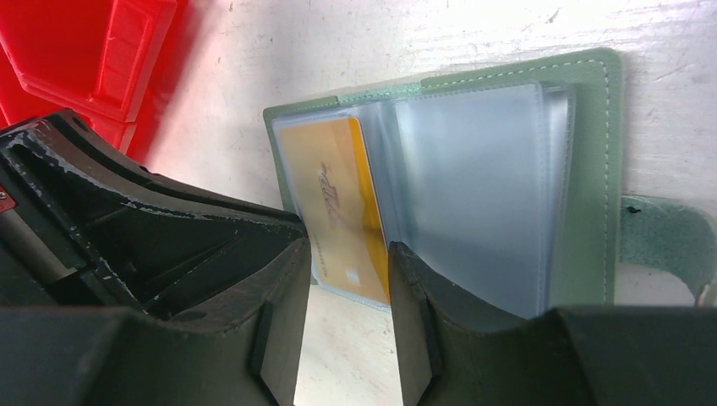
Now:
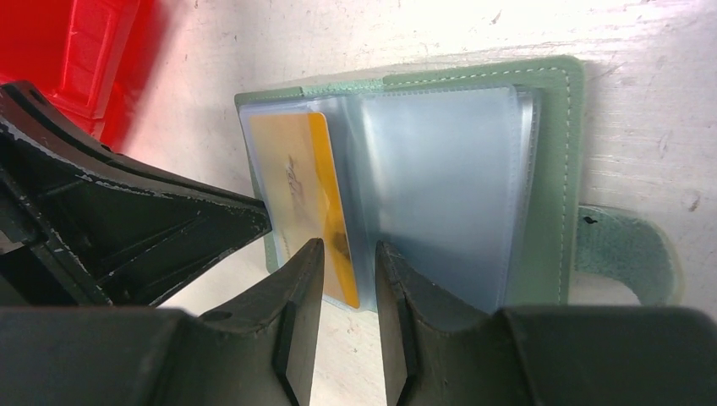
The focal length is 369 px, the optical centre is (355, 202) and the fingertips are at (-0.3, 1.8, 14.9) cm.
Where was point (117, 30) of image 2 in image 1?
[153, 34]
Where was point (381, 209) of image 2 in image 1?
[417, 212]
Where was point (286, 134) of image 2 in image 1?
[319, 140]
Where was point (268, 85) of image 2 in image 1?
[305, 86]
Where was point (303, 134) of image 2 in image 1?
[336, 139]
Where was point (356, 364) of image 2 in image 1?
[392, 366]
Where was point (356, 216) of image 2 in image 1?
[392, 221]
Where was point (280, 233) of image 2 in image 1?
[315, 243]
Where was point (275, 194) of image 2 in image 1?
[307, 203]
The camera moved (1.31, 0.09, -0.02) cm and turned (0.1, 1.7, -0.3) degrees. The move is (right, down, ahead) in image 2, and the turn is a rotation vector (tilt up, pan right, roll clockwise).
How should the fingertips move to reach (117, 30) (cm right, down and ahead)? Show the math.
Match in image 1: (153, 34)
Lens distortion: small
Corrected for the turn = (153, 34) rotated by (-0.1, -1.7, 0.3) degrees = (140, 31)
Shift in x = 140 - 117 = 23 px
Pixels from centre = 140 - 355 = -215 px
Depth = (focal length * move right - pixels from centre * move ahead) / shift = (369 * 1.31 - (-215) * (-0.02)) / 23 = (483.39 - 4.3) / 23 = 479.09 / 23 = 20.8 cm
Right of the camera ≈ -13.7 cm
Down from the camera ≈ -9.9 cm
From the fingertips = (right, down, depth) - fingertips = (-13.7, -9.9, 20.8) - (-0.3, 1.8, 14.9) = (-13.4, -11.7, 5.9) cm
Between the fingers? no
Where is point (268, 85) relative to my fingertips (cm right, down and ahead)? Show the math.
Match in image 1: (305, 86)
Lens distortion: small
Corrected for the turn = (305, 86) rotated by (-0.1, -1.7, 0.3) degrees = (294, 86)
Shift in x = 294 - 268 = 26 px
Pixels from centre = 294 - 355 = -61 px
Depth = (focal length * move right - pixels from centre * move ahead) / shift = (369 * 1.31 - (-61) * (-0.02)) / 26 = (483.39 - 1.22) / 26 = 482.17 / 26 = 18.5 cm
Right of the camera = (x - centre x) * depth / focal length = (268 - 355) * 18.5 / 369 = -4.4 cm
Down from the camera = (y - centre y) * depth / focal length = (85 - 202) * 18.5 / 369 = -5.9 cm
From the fingertips = (right, down, depth) - fingertips = (-4.4, -5.9, 18.5) - (-0.3, 1.8, 14.9) = (-4.1, -7.7, 3.6) cm
Between the fingers? no
